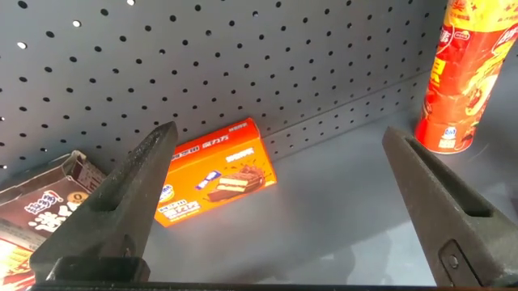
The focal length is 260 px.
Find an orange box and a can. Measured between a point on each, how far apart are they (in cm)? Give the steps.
Orange box: at (220, 166), depth ~ 31.6 cm
Can: at (479, 31), depth ~ 22.2 cm
Offset across the image ~ 26.4 cm
Depth offset = 31.6 - 22.2 = 9.4 cm
Straight-line distance = sqrt(offset across the image**2 + depth offset**2) = sqrt(26.4**2 + 9.4**2) = 28.0 cm
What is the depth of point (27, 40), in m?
0.21
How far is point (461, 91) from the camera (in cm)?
26.7
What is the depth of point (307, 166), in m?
0.38
